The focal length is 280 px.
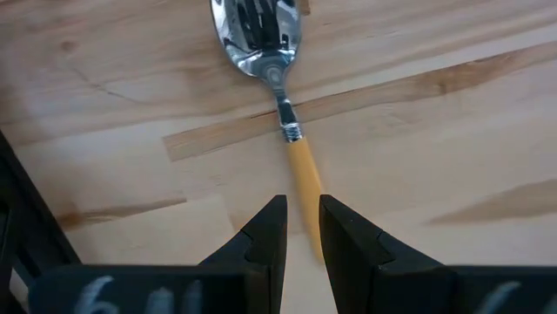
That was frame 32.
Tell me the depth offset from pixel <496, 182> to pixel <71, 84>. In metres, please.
About -0.048 metres
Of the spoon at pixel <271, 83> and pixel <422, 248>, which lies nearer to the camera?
The spoon at pixel <271, 83>
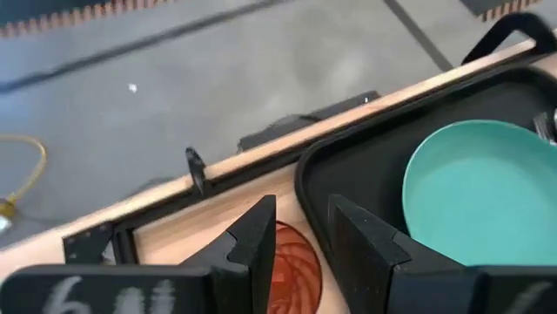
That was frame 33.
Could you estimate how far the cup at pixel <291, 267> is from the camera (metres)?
About 0.354 metres
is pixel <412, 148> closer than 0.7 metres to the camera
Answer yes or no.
Yes
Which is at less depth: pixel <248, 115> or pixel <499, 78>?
Pixel <499, 78>
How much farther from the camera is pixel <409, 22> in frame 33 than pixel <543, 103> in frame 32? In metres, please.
1.565 metres
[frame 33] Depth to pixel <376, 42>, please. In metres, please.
About 1.683 metres
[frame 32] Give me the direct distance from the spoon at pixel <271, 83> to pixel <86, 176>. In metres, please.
About 0.131 metres
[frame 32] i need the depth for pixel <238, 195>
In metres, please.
About 0.191 metres
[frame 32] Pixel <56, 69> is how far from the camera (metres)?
About 0.153 metres
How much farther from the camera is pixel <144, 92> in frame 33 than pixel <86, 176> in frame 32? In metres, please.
1.358 metres
